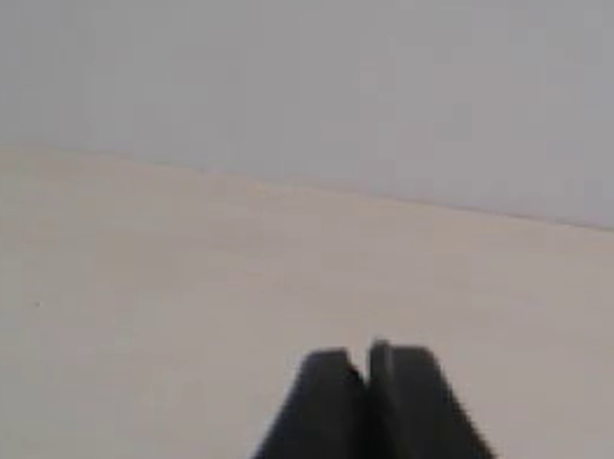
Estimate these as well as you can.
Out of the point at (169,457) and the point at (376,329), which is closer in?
the point at (169,457)
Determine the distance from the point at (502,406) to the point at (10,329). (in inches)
approximately 9.3 inches
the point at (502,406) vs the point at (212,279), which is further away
the point at (212,279)
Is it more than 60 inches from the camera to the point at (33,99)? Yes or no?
no
